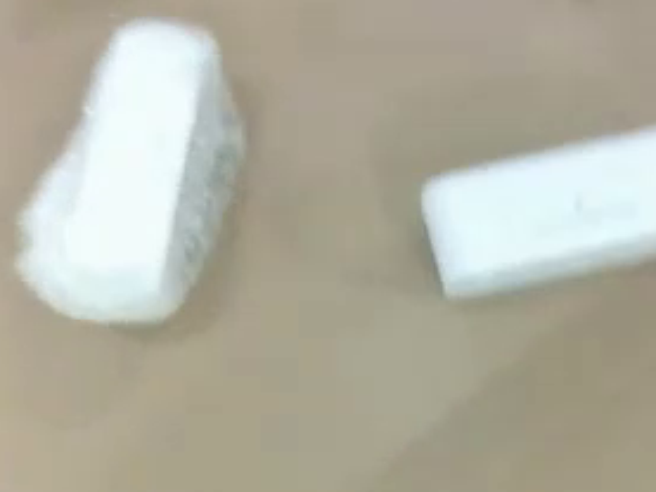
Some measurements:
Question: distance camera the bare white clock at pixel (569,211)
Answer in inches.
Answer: 14.7 in

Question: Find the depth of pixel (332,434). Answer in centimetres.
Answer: 43.8 cm

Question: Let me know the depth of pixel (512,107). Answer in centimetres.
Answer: 46.5 cm

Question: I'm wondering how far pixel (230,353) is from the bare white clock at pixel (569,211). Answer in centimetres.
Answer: 19.5 cm

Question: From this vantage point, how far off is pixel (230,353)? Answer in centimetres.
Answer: 45.9 cm

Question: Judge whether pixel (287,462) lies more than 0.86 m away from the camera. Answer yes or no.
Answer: no

